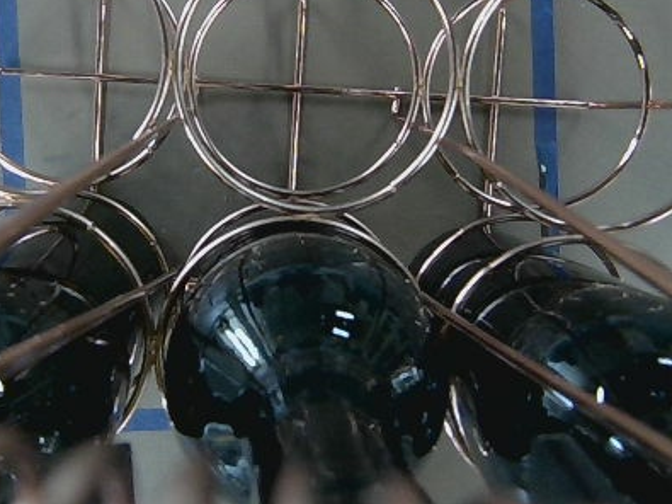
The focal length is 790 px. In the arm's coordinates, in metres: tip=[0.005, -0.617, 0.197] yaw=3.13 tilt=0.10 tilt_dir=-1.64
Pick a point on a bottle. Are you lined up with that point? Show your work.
Bottle: at (301, 339)
Spot straight below the gripper: (328, 469)
Gap right in the image: about -0.004 m
Gap up in the image: about 0.023 m
Image right, in the arm's axes = (cos(yaw), sin(yaw)) = (cos(3.13), sin(3.13)) = (-1.000, 0.012)
Image up, in the arm's axes = (-sin(yaw), cos(yaw)) = (-0.012, -1.000)
Move = gap right * image right + gap up * image up = -0.004 * (-1.000, 0.012) + 0.023 * (-0.012, -1.000) = (0.004, -0.023) m
Target = tip + move = (0.005, -0.617) + (0.004, -0.023) = (0.009, -0.640) m
Length of the move = sqrt(0.004^2 + (-0.023)^2) = 0.023 m
Lined up (within 0.02 m)? 0.023 >= 0.02, so no
